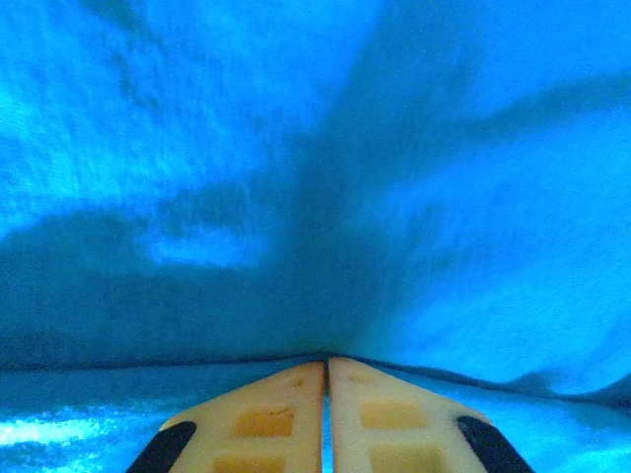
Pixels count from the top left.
[request] What depth would a depth sensor at the camera report for the surface at (377,414)?
a: 41 mm
b: 72 mm
[reply] b
[request] Can you measure the surface at (457,409) to the surface at (528,35)?
a: 43 mm
b: 66 mm
c: 103 mm
[reply] b
[request] 50 mm — is the surface at (497,81) closer than that to the camera?
a: No
b: Yes
[reply] a
[request] Report the point-to-point distance between the surface at (497,81) and the surface at (377,414).
a: 66 mm
b: 22 mm
c: 38 mm
d: 114 mm
[reply] a
[request] For this image, determine the depth of the surface at (457,409).
a: 40 mm
b: 65 mm
c: 24 mm
[reply] b
[request] the depth at the surface at (582,326)?
a: 102 mm
b: 55 mm
[reply] a
[request] Compute the depth of the surface at (528,35) in camera coordinates.
a: 47 mm
b: 67 mm
[reply] b
